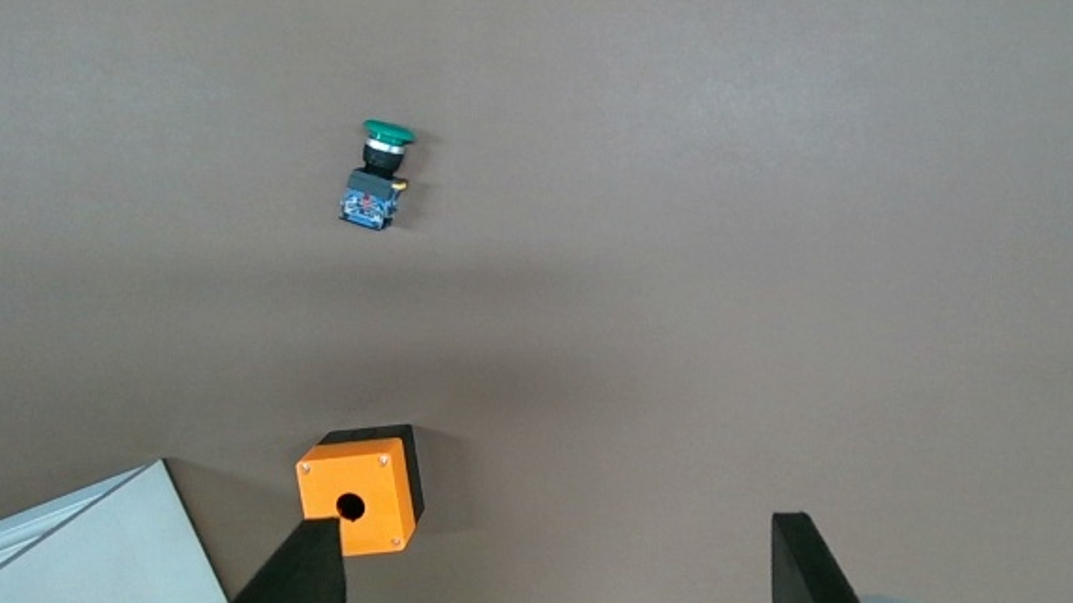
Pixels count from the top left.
Width of the orange box at (361, 491) please. (Unit: centimetres) Leave out the unit.
Answer: 8.5
